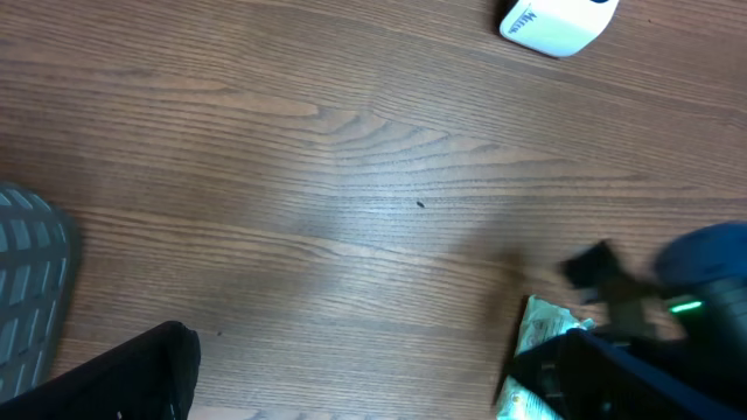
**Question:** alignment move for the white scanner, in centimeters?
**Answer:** Needs 16.9 cm right and 7.2 cm up to point at the white scanner.

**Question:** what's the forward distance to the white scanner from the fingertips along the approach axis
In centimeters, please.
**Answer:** 32.8 cm ahead.

